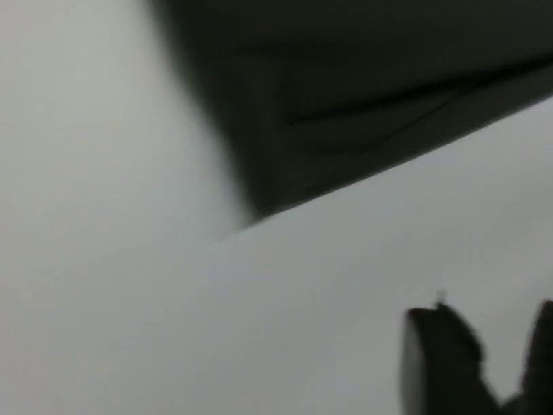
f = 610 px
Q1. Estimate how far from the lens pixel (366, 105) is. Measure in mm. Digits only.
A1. 312

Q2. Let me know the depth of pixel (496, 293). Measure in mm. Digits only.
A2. 357

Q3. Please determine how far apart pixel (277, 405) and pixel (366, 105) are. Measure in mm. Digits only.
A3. 158

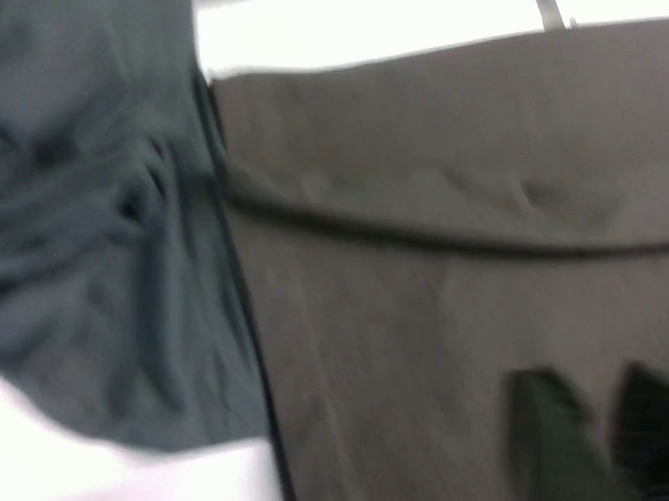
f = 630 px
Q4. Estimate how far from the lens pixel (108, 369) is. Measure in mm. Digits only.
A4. 234

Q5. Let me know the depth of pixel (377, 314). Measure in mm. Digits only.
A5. 277

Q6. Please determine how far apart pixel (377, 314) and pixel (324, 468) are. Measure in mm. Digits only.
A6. 69

